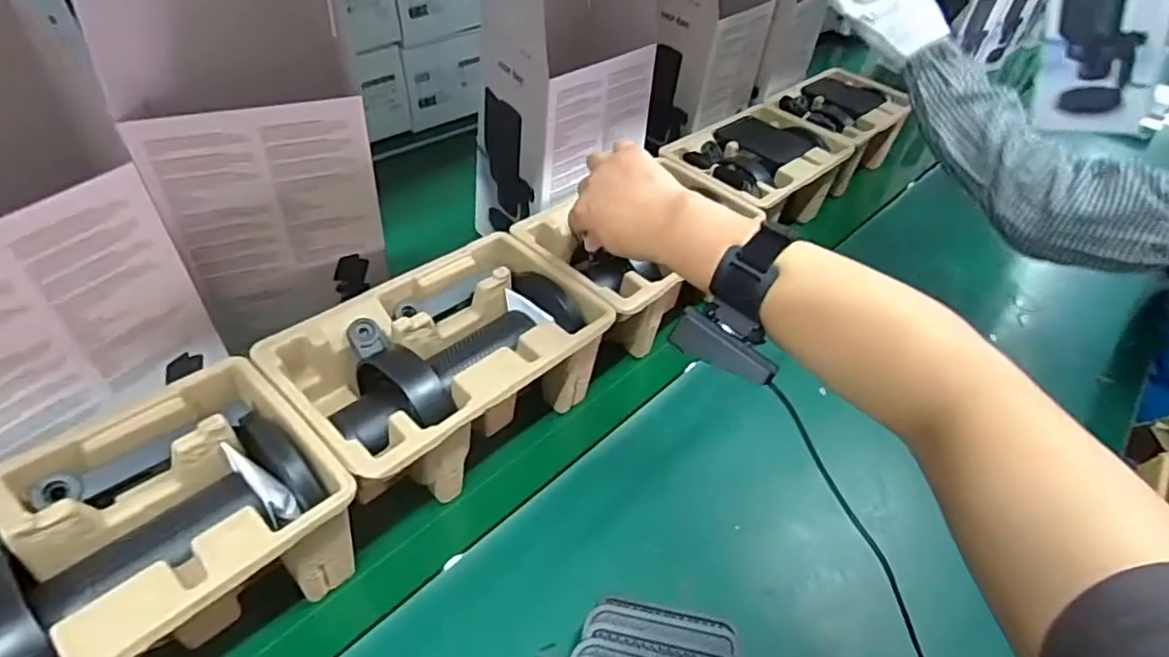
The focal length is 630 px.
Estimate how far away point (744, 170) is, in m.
0.730
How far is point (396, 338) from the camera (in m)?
0.448
